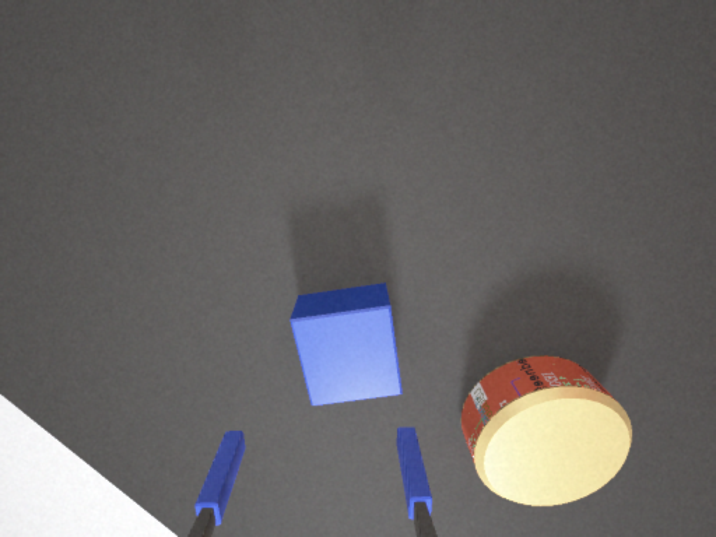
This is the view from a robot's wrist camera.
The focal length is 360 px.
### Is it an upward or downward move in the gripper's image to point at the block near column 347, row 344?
Up.

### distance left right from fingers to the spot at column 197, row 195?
6.2 centimeters to the left.

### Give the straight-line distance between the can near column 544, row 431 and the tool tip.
12.4 centimeters.

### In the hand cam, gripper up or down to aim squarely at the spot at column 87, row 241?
Up.

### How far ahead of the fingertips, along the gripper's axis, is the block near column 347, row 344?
4.5 centimeters.

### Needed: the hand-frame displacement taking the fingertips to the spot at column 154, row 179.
8.2 centimeters to the left, 8.8 centimeters up and 7.4 centimeters forward.

